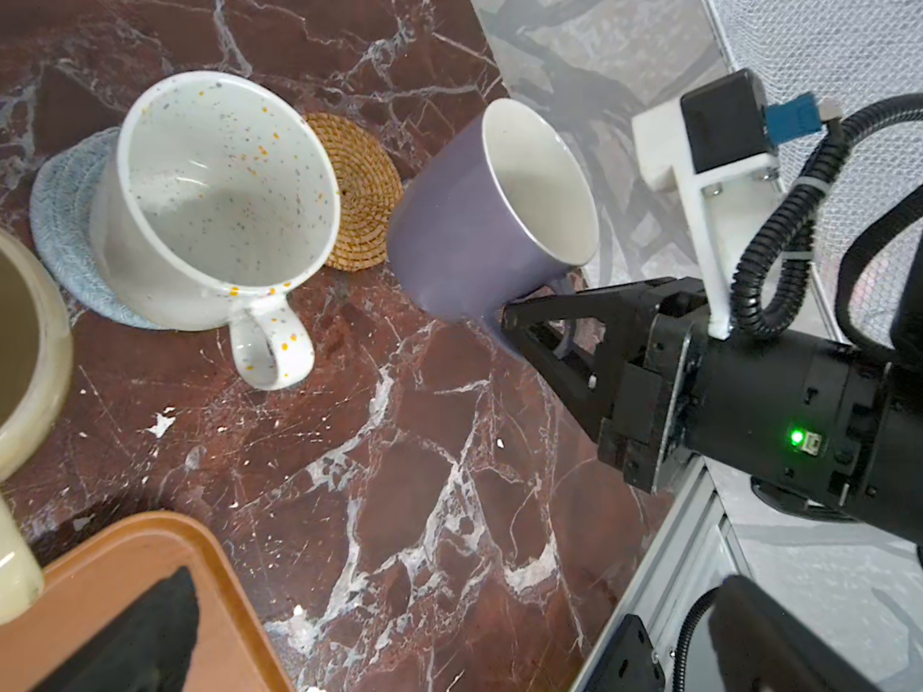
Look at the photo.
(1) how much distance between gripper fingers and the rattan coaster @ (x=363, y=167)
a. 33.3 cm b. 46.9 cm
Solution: a
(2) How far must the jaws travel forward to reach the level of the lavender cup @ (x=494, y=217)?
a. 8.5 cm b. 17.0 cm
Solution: b
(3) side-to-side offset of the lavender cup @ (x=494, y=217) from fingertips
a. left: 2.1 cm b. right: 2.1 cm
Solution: b
